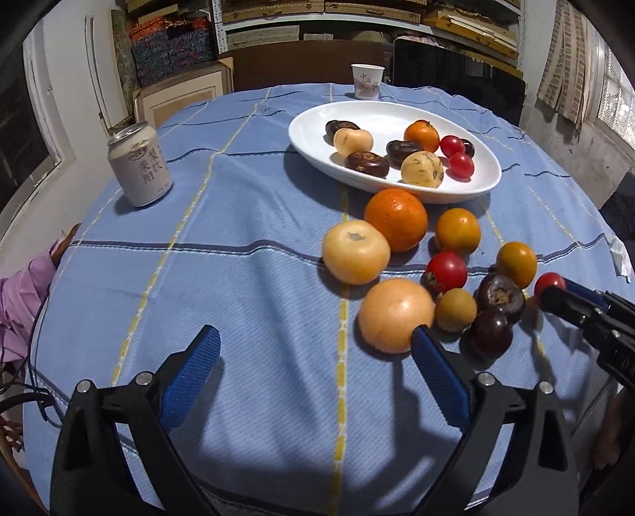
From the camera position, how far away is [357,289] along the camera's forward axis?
15.8cm

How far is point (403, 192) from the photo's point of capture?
0.534 feet

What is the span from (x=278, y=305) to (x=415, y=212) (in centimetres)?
11.0

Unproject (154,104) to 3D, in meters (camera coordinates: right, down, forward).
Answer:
(-0.921, -0.907, 0.962)

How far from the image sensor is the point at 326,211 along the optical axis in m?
0.209

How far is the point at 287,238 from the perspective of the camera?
18.5 centimetres

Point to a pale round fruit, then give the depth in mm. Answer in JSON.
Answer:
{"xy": [395, 314], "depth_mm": 120}

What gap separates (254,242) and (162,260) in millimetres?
85

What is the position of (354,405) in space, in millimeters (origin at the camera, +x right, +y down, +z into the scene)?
(21, 76, 112)

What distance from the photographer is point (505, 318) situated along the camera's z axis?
4.31 inches

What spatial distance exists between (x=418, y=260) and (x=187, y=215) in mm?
211

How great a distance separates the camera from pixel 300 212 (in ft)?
0.678

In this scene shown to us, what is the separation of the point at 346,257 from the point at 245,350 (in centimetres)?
8.1

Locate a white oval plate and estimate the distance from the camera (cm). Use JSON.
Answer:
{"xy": [310, 123], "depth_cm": 27.7}

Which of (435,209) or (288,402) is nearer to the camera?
(288,402)

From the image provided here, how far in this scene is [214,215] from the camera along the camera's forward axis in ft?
0.694

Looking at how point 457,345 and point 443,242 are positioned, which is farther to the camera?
point 443,242

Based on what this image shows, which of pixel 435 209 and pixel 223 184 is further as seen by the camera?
pixel 223 184

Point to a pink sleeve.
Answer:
(24, 294)

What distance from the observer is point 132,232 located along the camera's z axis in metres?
0.204

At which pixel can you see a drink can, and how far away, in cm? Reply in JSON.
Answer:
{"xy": [140, 164], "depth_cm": 19.3}

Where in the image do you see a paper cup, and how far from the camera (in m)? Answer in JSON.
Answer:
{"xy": [367, 81], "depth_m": 0.410}

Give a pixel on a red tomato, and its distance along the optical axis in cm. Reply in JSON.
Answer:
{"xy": [447, 271], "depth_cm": 14.0}
